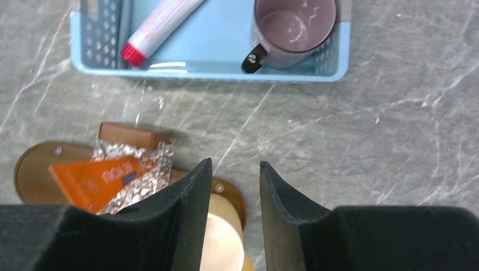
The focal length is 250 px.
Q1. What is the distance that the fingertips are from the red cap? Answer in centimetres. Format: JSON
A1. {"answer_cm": 24.0}

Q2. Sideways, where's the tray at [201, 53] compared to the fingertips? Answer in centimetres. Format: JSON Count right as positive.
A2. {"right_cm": -5.3}

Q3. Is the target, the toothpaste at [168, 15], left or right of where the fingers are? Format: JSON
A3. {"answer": "left"}

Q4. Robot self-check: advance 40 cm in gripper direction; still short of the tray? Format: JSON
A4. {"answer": false}

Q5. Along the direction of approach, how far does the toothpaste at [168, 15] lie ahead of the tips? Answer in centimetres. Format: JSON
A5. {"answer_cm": 23.8}

